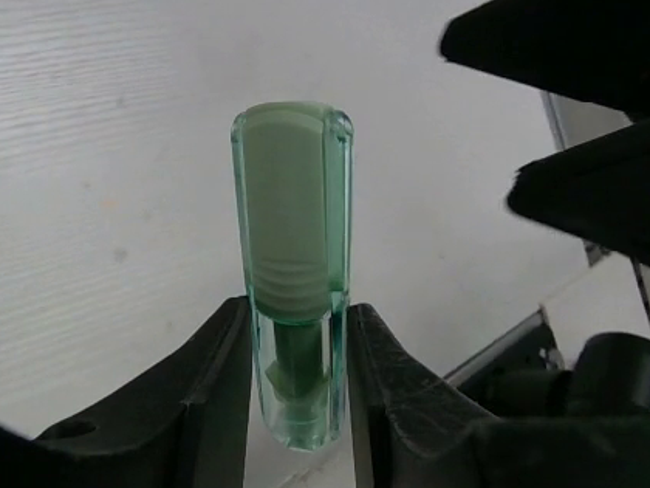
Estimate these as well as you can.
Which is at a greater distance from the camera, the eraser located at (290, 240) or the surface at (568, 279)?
The surface at (568, 279)
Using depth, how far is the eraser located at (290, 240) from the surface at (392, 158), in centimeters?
Around 33.4 cm
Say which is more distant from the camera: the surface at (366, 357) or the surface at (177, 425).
The surface at (366, 357)
